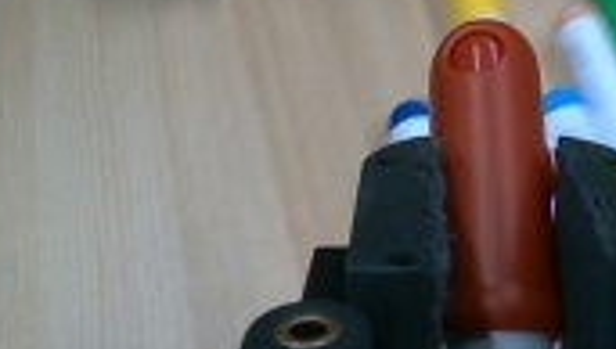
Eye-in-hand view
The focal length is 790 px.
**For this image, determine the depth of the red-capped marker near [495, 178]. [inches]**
4.1 in.

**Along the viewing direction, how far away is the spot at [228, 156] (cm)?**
22.1 cm.

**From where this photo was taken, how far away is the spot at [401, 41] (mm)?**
241 mm.

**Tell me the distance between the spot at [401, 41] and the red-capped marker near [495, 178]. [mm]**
144 mm.

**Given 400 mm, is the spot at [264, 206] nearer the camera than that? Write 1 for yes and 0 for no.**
1

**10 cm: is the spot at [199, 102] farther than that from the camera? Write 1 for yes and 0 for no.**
1

